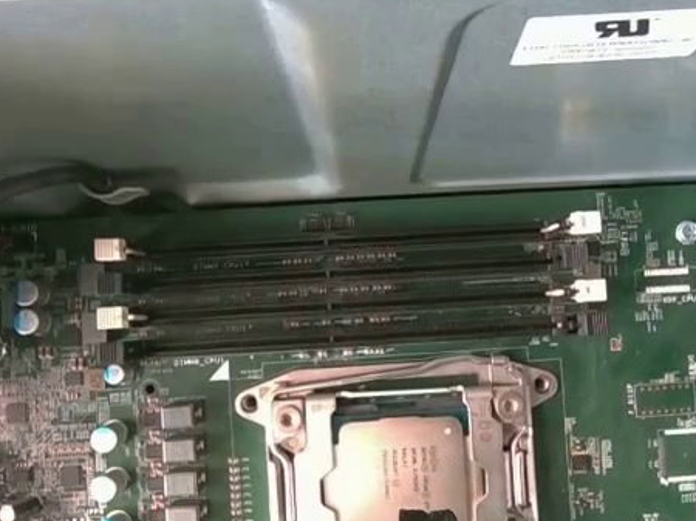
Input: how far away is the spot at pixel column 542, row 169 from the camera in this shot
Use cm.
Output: 18.1
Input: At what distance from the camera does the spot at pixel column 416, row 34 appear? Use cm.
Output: 9.1
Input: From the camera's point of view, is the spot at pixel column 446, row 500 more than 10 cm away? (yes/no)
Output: Yes
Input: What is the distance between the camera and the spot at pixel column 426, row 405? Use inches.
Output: 7.5
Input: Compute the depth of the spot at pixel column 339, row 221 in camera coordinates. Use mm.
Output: 200
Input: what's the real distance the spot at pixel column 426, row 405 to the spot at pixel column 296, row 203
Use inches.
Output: 3.1
